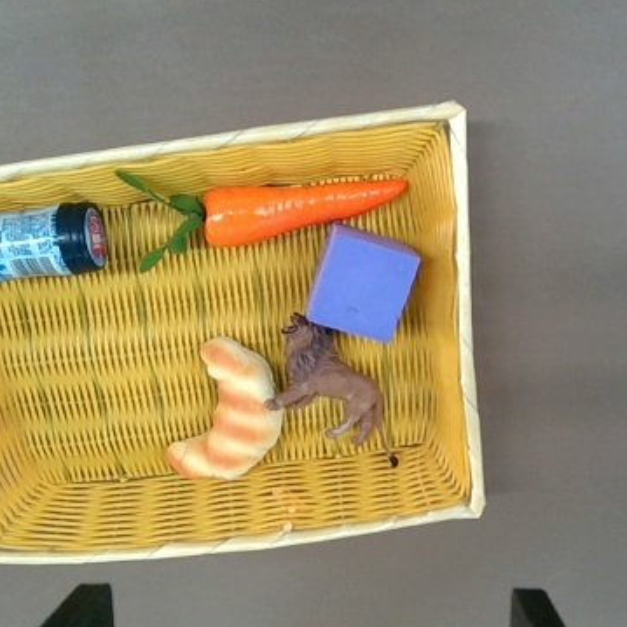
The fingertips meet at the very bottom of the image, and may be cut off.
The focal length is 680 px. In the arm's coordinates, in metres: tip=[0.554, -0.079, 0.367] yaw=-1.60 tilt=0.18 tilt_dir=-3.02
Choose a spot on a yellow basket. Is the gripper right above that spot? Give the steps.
Yellow basket: pixel (58, 385)
Spot straight below the gripper: (330, 317)
Error right in the image ~ -0.214 m
Error up in the image ~ -0.063 m
Image right, in the arm's axes = (cos(yaw), sin(yaw)) = (cos(-1.60), sin(-1.60)) = (-0.029, -1.000)
Image up, in the arm's axes = (-sin(yaw), cos(yaw)) = (1.000, -0.029)
Move = error right * image right + error up * image up = -0.214 * (-0.029, -1.000) + (-0.063) * (1.000, -0.029) = (-0.057, 0.216) m
New position = tip + move = (0.554, -0.079) + (-0.057, 0.216) = (0.497, 0.137) m
Distance to move = sqrt((-0.057)**2 + 0.216**2) = 0.223 m
Lined up (within 0.02 m)? 0.223 >= 0.02, so no
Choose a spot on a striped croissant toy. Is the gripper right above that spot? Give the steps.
Striped croissant toy: pixel (245, 432)
Spot straight below the gripper: (330, 317)
Error right in the image ~ -0.066 m
Error up in the image ~ -0.093 m
Image right, in the arm's axes = (cos(yaw), sin(yaw)) = (cos(-1.60), sin(-1.60)) = (-0.029, -1.000)
Image up, in the arm's axes = (-sin(yaw), cos(yaw)) = (1.000, -0.029)
Move = error right * image right + error up * image up = -0.066 * (-0.029, -1.000) + (-0.093) * (1.000, -0.029) = (-0.091, 0.069) m
New position = tip + move = (0.554, -0.079) + (-0.091, 0.069) = (0.463, -0.010) m
Distance to move = sqrt((-0.091)**2 + 0.069**2) = 0.114 m
Lined up (within 0.02 m)? 0.114 >= 0.02, so no
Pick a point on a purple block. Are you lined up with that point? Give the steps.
Purple block: pixel (365, 271)
Spot straight below the gripper: (330, 317)
Error right in the image ~ 0.024 m
Error up in the image ~ 0.031 m
Image right, in the arm's axes = (cos(yaw), sin(yaw)) = (cos(-1.60), sin(-1.60)) = (-0.029, -1.000)
Image up, in the arm's axes = (-sin(yaw), cos(yaw)) = (1.000, -0.029)
Move = error right * image right + error up * image up = 0.024 * (-0.029, -1.000) + 0.031 * (1.000, -0.029) = (0.030, -0.025) m
New position = tip + move = (0.554, -0.079) + (0.030, -0.025) = (0.584, -0.104) m
Distance to move = sqrt(0.030**2 + (-0.025)**2) = 0.039 m
Lined up (within 0.02 m)? 0.039 >= 0.02, so no
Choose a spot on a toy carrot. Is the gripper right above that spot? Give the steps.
Toy carrot: pixel (238, 215)
Spot straight below the gripper: (330, 317)
Error right in the image ~ -0.061 m
Error up in the image ~ 0.066 m
Image right, in the arm's axes = (cos(yaw), sin(yaw)) = (cos(-1.60), sin(-1.60)) = (-0.029, -1.000)
Image up, in the arm's axes = (-sin(yaw), cos(yaw)) = (1.000, -0.029)
Move = error right * image right + error up * image up = -0.061 * (-0.029, -1.000) + 0.066 * (1.000, -0.029) = (0.068, 0.059) m
New position = tip + move = (0.554, -0.079) + (0.068, 0.059) = (0.622, -0.020) m
Distance to move = sqrt(0.068**2 + 0.059**2) = 0.090 m
Lined up (within 0.02 m)? 0.090 >= 0.02, so no
